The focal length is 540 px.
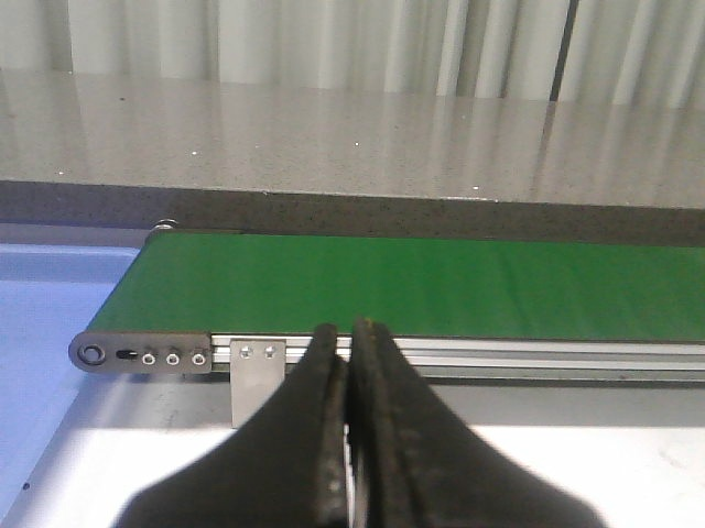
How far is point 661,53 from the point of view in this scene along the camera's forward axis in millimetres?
1106

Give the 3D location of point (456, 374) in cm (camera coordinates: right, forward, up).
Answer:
(6.6, 34.8, -8.7)

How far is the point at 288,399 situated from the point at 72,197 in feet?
1.558

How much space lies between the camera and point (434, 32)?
1063mm

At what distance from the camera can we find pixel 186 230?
463mm

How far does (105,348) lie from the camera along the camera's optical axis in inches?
12.57

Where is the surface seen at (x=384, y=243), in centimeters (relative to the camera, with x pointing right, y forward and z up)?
(2.7, 45.9, -0.4)

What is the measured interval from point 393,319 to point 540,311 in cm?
10.4

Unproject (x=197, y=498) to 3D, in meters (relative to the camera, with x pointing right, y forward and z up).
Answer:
(-0.017, 0.059, -0.028)

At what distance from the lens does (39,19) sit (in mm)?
1005

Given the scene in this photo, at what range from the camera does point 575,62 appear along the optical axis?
1.089 meters

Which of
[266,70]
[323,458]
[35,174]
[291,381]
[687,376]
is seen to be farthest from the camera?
[266,70]

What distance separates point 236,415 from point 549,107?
90.3 cm

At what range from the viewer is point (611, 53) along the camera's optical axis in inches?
43.18

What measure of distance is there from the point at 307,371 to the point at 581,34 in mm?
1156

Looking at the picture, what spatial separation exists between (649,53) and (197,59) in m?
0.903

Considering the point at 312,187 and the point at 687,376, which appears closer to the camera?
the point at 687,376

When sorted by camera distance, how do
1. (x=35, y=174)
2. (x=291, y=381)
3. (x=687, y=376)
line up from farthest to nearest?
(x=35, y=174) > (x=687, y=376) > (x=291, y=381)

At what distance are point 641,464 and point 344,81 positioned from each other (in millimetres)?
896

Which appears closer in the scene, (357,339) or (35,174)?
(357,339)

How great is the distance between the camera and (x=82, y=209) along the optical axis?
1.623 feet

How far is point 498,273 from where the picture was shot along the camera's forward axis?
0.421 meters

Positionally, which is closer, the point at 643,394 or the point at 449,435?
the point at 449,435
